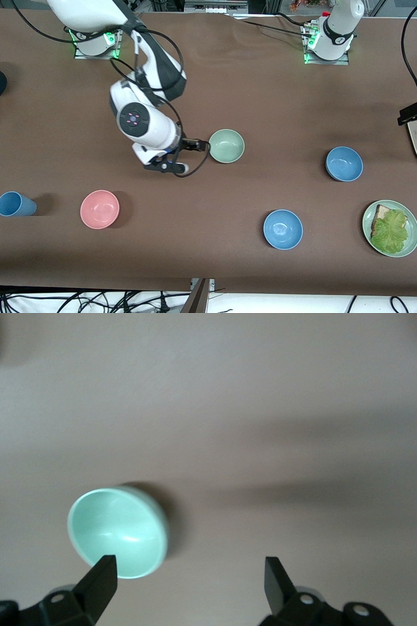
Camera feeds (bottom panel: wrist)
Question: State the lateral offset of the bowl near (118, 532) with respect to the gripper tips.
Answer: 12.1 cm left

Question: The bowl near (118, 532): still ahead of the fingertips after they advance 10 cm in the direction they face? (yes/no)
Answer: Yes

